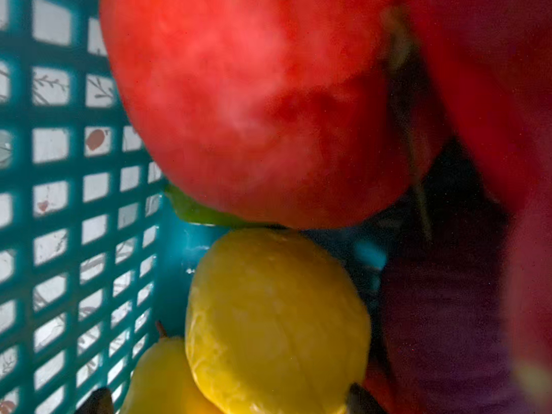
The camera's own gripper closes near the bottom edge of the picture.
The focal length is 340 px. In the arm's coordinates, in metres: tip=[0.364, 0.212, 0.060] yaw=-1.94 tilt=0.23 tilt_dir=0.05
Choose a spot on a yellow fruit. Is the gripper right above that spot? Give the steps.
Yellow fruit: pixel (266, 388)
Where the gripper would land: (227, 401)
Offset right in the image ≈ 0.011 m
Offset up in the image ≈ 0.007 m
Image right, in the arm's axes = (cos(yaw), sin(yaw)) = (cos(-1.94), sin(-1.94)) = (-0.361, -0.933)
Image up, in the arm's axes = (-sin(yaw), cos(yaw)) = (0.933, -0.361)
Move = offset right * image right + offset up * image up = 0.011 * (-0.361, -0.933) + 0.007 * (0.933, -0.361) = (0.003, -0.013) m
Goal = tip + move = (0.364, 0.212) + (0.003, -0.013) = (0.367, 0.199) m
Length of the move = sqrt(0.003^2 + (-0.013)^2) = 0.013 m
Lined up (within 0.02 m)? 0.013 < 0.02, so yes
